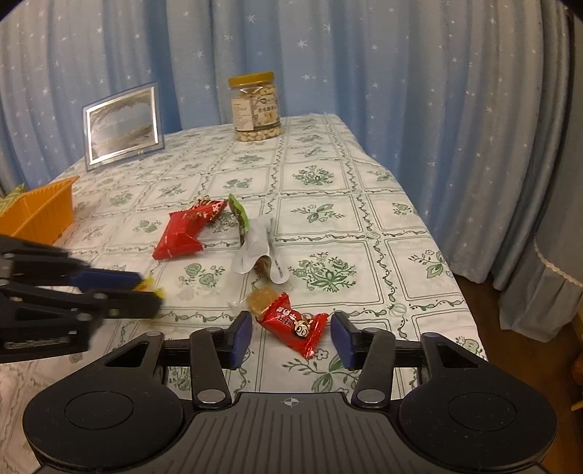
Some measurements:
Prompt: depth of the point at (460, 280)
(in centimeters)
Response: 116.4 centimeters

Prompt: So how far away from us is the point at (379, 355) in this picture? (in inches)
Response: 3.0 inches

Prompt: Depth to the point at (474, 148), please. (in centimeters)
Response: 81.4 centimeters

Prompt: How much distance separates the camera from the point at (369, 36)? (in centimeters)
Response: 59.6 centimeters

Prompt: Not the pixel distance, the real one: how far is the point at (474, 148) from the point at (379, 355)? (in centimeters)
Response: 109.2 centimeters

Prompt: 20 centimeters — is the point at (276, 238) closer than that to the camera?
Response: Nope

